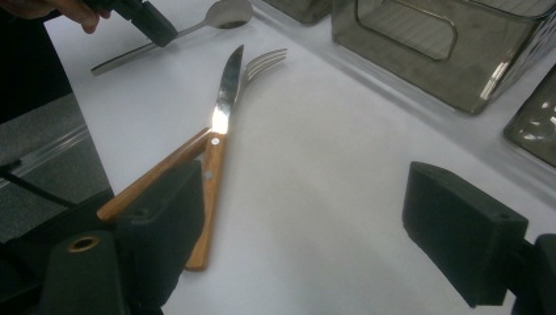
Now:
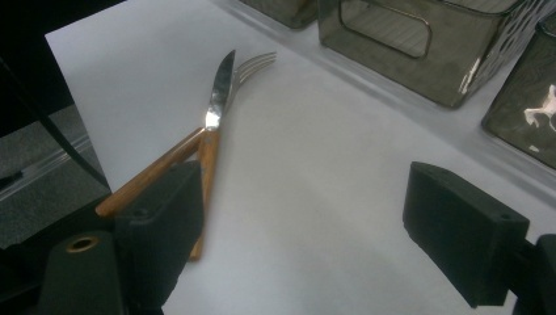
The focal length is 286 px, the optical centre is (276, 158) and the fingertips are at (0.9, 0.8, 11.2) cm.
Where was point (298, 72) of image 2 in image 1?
[309, 71]
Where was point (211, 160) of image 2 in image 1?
[218, 162]
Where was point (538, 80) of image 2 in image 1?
out of view
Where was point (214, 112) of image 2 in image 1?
[221, 111]
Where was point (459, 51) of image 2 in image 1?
[486, 55]
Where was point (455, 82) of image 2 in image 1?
[478, 87]
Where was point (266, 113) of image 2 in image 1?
[276, 114]
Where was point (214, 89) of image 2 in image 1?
[221, 87]
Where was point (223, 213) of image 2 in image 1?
[230, 218]
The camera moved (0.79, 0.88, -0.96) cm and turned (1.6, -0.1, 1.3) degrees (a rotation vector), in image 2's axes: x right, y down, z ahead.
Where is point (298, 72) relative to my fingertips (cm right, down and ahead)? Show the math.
Same point in image 1: (309, 71)
Lens distortion: small
With the camera's turn undone = (309, 71) rotated by (-1.6, 0.1, -1.3) degrees = (307, 79)
Parallax in x = 307 - 298 = 9 px, too small to triangulate
Depth by eye ≈ 27.4 cm
Right of the camera = (x - centre x) * depth / focal length = (298 - 276) * 27.4 / 286 = 2.1 cm
Down from the camera = (y - centre y) * depth / focal length = (72 - 158) * 27.4 / 286 = -8.2 cm
Offset = (right, down, depth) - fingertips = (2.1, -8.2, 27.4) - (0.9, 0.8, 11.2) = (1.2, -9.0, 16.2) cm
Between the fingers? no
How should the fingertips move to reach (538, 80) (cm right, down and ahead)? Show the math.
Same point in image 1: out of view, so can't triangulate
Depth by eye ≈ 15.7 cm
Right of the camera = (x - centre x) * depth / focal length = (538 - 276) * 15.7 / 286 = 14.4 cm
Down from the camera = (y - centre y) * depth / focal length = (80 - 158) * 15.7 / 286 = -4.3 cm
Offset = (right, down, depth) - fingertips = (14.4, -4.3, 15.7) - (0.9, 0.8, 11.2) = (13.5, -5.1, 4.5) cm
Between the fingers? no
